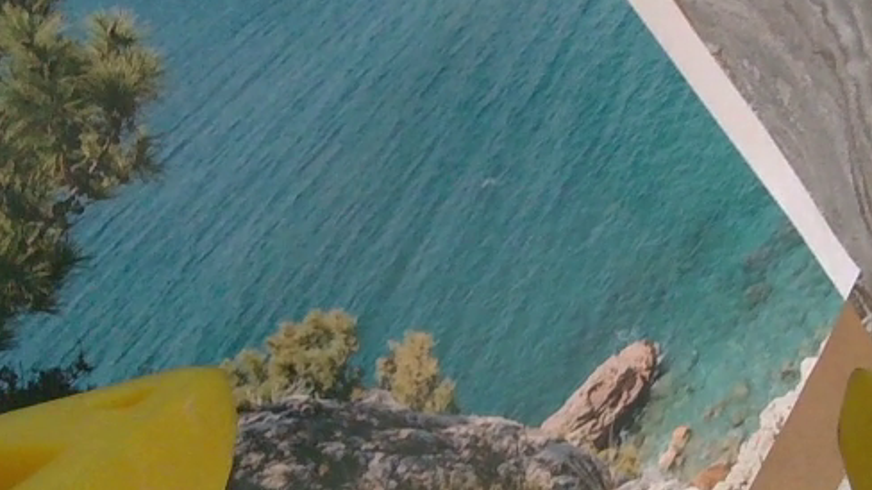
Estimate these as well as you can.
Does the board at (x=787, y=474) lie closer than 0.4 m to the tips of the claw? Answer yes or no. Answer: yes
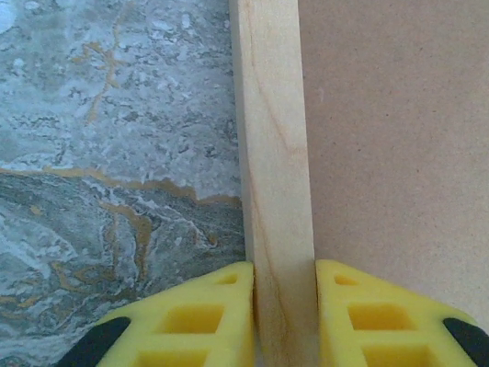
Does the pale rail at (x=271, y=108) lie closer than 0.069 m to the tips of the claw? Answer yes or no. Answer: yes
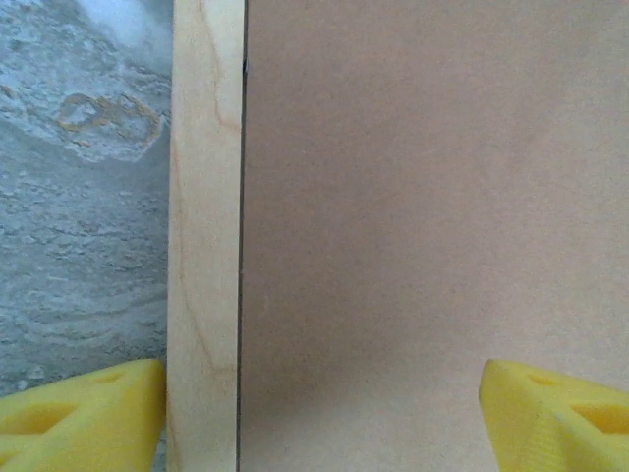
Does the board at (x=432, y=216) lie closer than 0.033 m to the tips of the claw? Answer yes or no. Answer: no
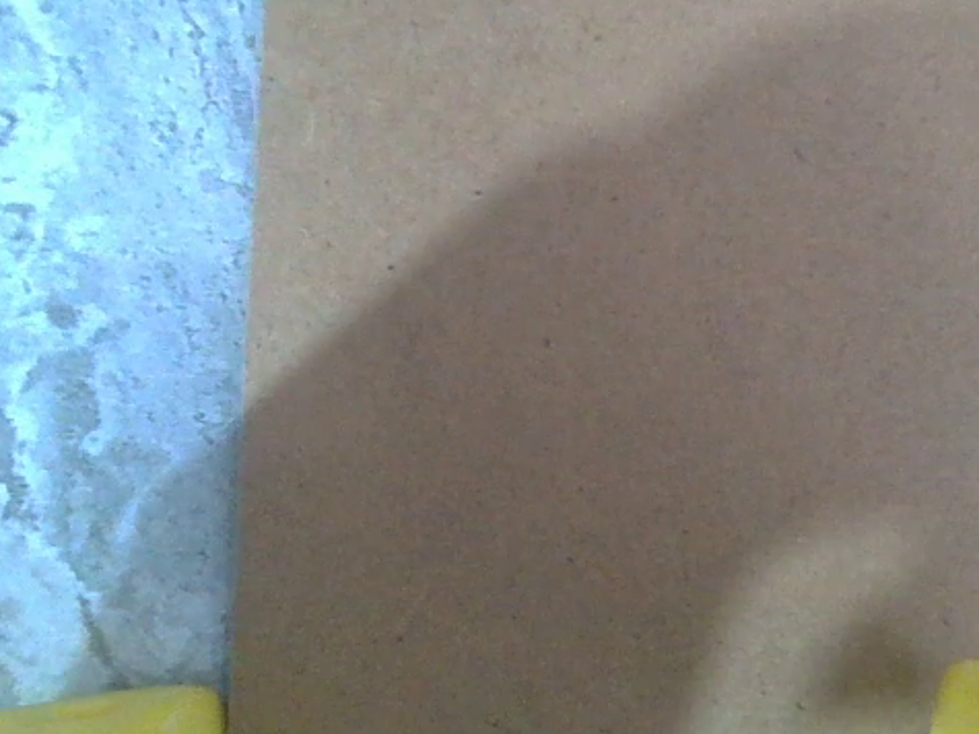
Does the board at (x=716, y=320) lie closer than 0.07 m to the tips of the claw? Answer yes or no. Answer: yes
